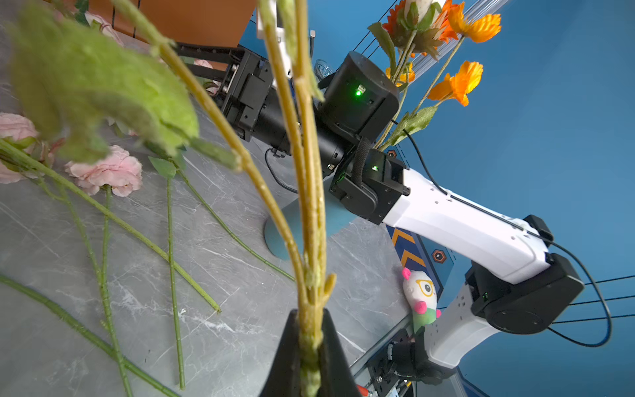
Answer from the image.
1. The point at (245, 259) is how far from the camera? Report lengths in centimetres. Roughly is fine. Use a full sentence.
The camera sees the point at (245, 259) at a depth of 42 centimetres.
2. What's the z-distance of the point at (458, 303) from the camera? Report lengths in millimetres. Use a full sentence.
The point at (458, 303) appears at a camera distance of 370 millimetres.
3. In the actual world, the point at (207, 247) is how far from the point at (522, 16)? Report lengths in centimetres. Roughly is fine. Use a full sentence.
The distance of the point at (207, 247) from the point at (522, 16) is about 101 centimetres.
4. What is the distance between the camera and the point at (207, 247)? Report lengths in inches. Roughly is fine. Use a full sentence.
The distance from the camera to the point at (207, 247) is 15 inches.
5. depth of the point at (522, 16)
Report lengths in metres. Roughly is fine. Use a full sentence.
The point at (522, 16) sits 0.64 metres from the camera.
